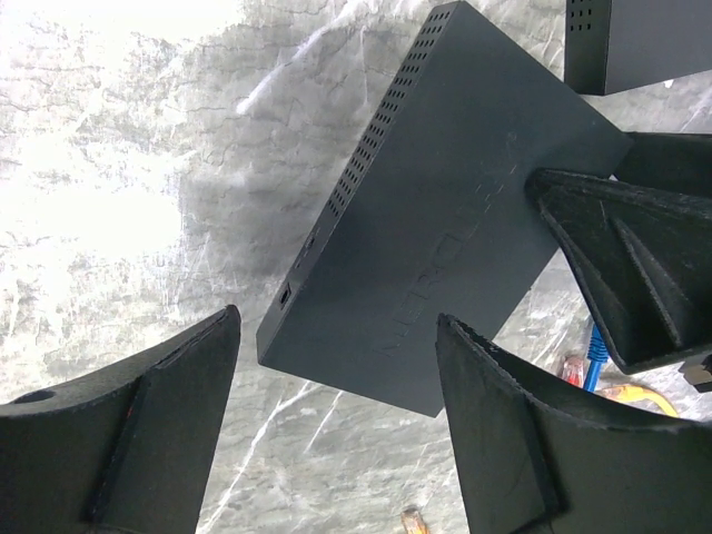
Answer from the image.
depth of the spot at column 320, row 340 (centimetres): 18.9
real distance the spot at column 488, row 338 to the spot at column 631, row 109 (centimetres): 12.8
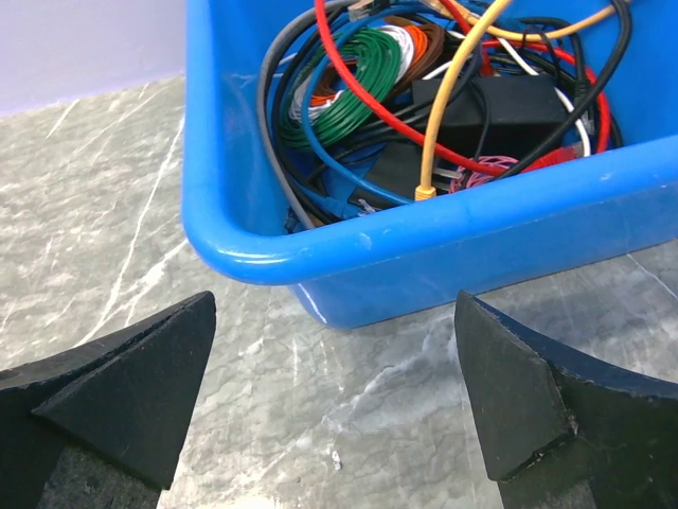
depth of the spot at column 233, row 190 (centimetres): 17.8
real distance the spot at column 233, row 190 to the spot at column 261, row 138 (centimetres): 8.2
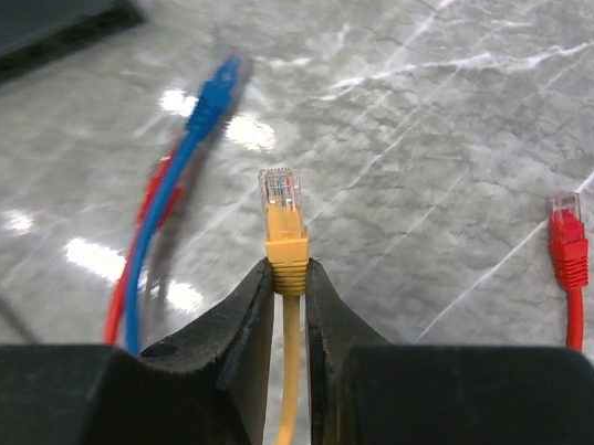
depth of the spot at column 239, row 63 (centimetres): 19.2
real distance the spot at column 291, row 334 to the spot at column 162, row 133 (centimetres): 11.3
